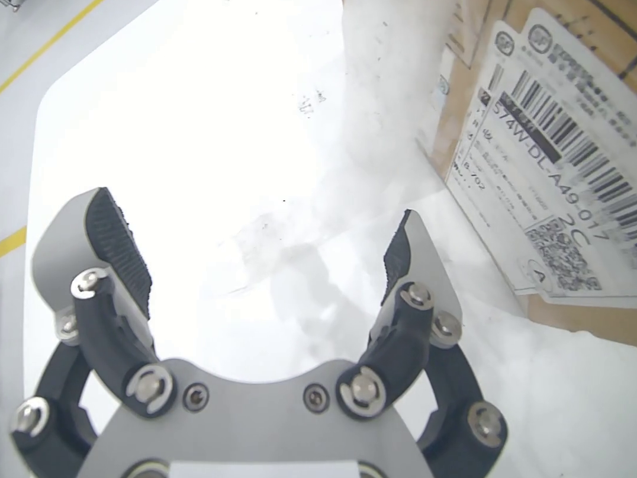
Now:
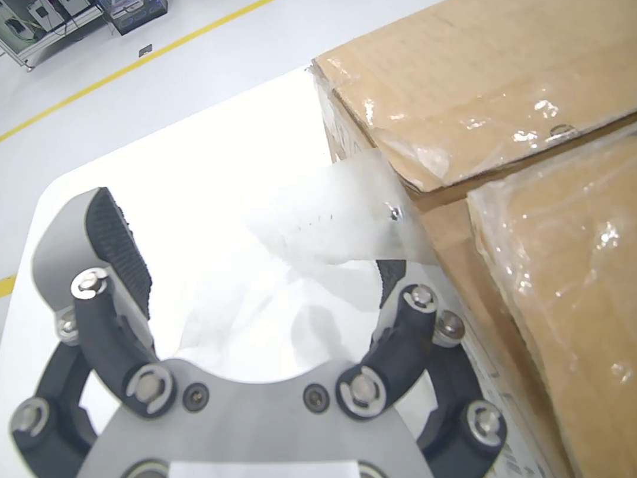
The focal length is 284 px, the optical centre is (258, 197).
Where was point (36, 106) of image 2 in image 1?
[30, 47]
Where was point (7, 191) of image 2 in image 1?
[22, 137]
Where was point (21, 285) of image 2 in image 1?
[34, 193]
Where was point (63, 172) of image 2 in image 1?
[70, 110]
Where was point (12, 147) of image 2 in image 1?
[16, 93]
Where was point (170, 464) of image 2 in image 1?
on the gripper
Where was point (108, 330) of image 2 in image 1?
on the gripper
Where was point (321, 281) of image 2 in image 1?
[352, 126]
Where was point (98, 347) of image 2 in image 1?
on the gripper
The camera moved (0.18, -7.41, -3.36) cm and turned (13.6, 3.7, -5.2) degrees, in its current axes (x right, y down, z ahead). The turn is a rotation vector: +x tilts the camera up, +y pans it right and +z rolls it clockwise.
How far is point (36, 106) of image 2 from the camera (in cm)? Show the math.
Match in image 1: (30, 47)
Lens distortion: too large to triangulate
Depth ≈ 219.5 cm
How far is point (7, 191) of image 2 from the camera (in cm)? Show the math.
Match in image 1: (22, 137)
Lens distortion: too large to triangulate
Depth ≈ 168.5 cm
